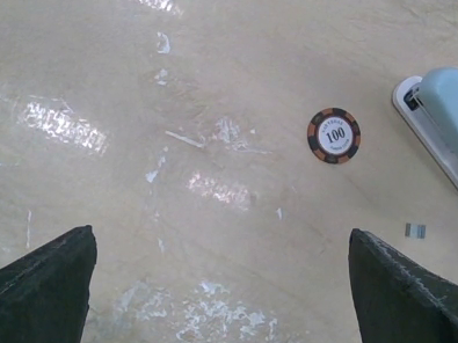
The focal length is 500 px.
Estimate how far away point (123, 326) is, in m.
0.311
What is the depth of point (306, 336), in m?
0.340
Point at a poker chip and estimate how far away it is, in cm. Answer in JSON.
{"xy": [334, 130], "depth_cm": 35.4}
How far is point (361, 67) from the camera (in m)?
0.366
